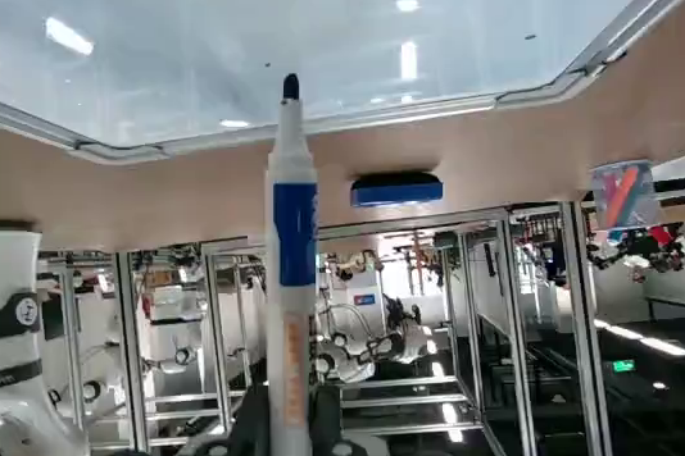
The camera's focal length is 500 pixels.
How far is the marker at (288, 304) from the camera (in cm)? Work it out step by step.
True span ~ 1.3 cm
Opposite edges: (268, 304), (314, 304)
Span in pixels = 314 - 268 = 46 px
Depth = focal length * true span / span in pixels = 500 * 1.3 / 46 = 14.1 cm
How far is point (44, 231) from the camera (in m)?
0.756
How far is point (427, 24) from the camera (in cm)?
19.5
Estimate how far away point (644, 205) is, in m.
0.732
